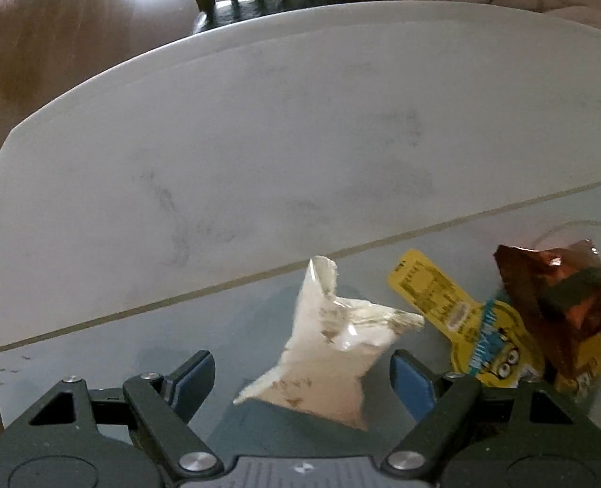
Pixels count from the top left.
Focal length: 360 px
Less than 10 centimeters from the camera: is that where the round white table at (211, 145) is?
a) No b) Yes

a

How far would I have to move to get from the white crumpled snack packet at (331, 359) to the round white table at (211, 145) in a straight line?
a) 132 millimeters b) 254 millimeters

a

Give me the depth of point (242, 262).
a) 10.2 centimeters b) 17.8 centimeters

b

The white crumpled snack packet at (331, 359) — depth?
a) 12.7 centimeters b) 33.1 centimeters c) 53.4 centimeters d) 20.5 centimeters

a

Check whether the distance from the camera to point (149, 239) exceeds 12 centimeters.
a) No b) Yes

b

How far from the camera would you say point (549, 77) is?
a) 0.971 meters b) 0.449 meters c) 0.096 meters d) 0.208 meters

d

